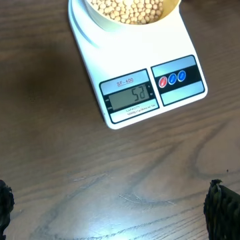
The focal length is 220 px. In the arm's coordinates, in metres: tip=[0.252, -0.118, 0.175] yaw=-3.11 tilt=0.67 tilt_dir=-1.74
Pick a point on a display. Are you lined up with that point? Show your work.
Display: pixel (129, 96)
Going straight down, the gripper lands at: (87, 174)
Offset right in the picture ≈ 0.048 m
Offset up in the picture ≈ 0.098 m
Picture right, in the arm's axes = (cos(yaw), sin(yaw)) = (cos(-3.11), sin(-3.11)) = (-1.000, -0.032)
Picture up, in the arm's axes = (-sin(yaw), cos(yaw)) = (0.032, -1.000)
Move = offset right · picture right + offset up · picture up = 0.048 · (-1.000, -0.032) + 0.098 · (0.032, -1.000) = (-0.045, -0.100) m
Goal = tip + move = (0.252, -0.118) + (-0.045, -0.100) = (0.207, -0.218) m
Distance to move = √((-0.045)² + (-0.100)²) = 0.110 m
Lined up (within 0.02 m)? 0.110 ≥ 0.02, so no
